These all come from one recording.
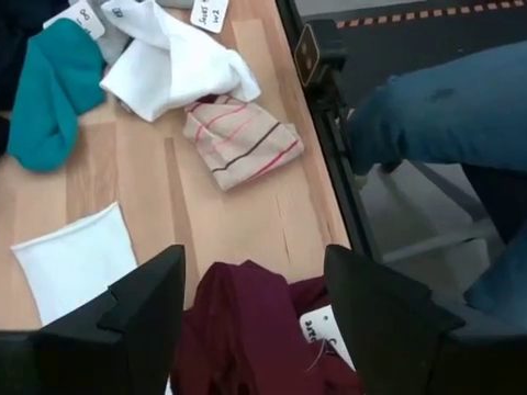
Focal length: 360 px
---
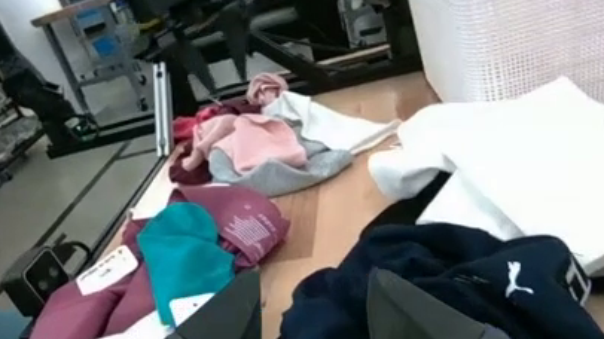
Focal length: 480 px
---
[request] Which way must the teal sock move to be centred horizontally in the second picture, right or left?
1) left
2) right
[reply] 2
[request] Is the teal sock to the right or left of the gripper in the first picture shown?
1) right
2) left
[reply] 2
